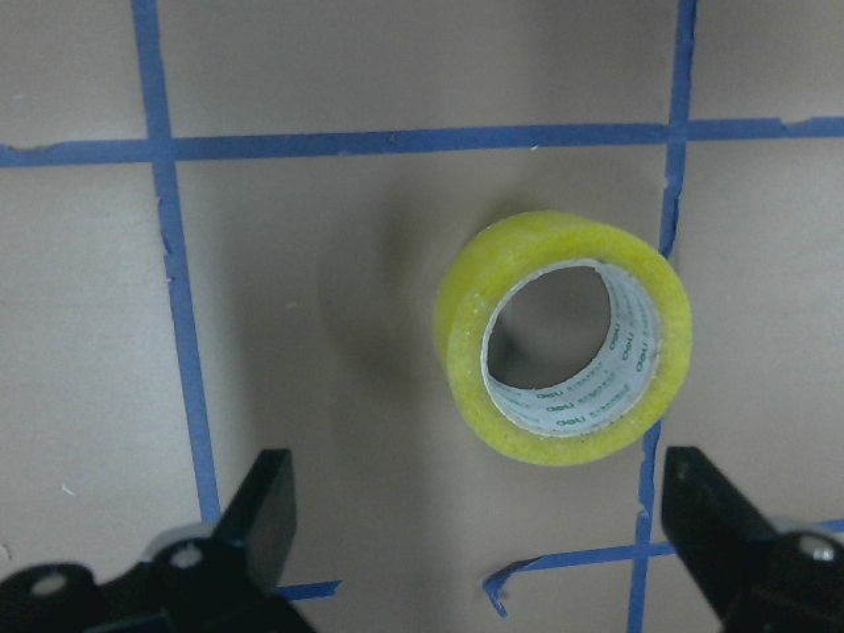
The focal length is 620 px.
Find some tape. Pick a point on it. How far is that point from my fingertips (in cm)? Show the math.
Where the fingertips would meet: at (477, 464), depth ≈ 15.9 cm
Tape: at (584, 418), depth ≈ 28.9 cm
Ahead = object depth − fingertip depth = 28.9 − 15.9 = 13.0 cm
Right of the fingertips ≈ 6.0 cm
Down from the fingertips ≈ 1.0 cm
Straight-line distance = √(ahead² + right² + down²) = √(13.0² + 6.0² + 1.0²) = 14.4 cm
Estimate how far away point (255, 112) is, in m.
0.27
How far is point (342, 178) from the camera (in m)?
0.28
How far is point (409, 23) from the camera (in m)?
0.27
